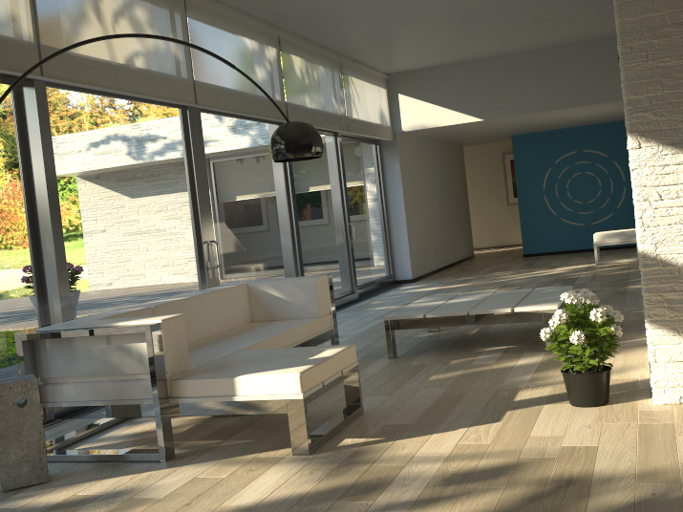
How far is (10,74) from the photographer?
16.0 feet

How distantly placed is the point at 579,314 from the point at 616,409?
0.47m

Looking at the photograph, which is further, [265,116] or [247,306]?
[265,116]

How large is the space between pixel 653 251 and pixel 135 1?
4.15m

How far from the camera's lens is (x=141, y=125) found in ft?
20.5

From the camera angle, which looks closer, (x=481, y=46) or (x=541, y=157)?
(x=481, y=46)

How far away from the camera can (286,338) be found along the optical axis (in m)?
5.34

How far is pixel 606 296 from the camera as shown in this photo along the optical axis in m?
8.31

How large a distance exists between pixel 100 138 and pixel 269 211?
8.74 feet

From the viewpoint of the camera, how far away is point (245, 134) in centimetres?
789

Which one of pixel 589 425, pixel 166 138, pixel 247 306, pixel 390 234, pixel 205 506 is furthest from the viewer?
pixel 390 234

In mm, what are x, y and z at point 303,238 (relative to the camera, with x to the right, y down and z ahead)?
(-415, -193, 9208)

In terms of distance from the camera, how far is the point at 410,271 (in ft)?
40.6

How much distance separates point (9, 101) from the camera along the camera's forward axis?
16.7 feet

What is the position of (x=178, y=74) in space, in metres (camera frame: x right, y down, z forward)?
(-1.29, -1.43, 6.68)

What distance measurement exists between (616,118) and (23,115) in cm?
1105

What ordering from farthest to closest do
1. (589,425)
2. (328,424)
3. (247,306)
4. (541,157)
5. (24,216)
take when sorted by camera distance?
(541,157) > (247,306) > (24,216) > (328,424) > (589,425)

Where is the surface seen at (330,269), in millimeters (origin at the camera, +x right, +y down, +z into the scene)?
(-133, 160, 9881)

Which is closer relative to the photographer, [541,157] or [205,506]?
[205,506]

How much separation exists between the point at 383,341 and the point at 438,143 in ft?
27.4

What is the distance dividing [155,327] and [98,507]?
891 millimetres

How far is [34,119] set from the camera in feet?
16.9

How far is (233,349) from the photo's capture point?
4.80m
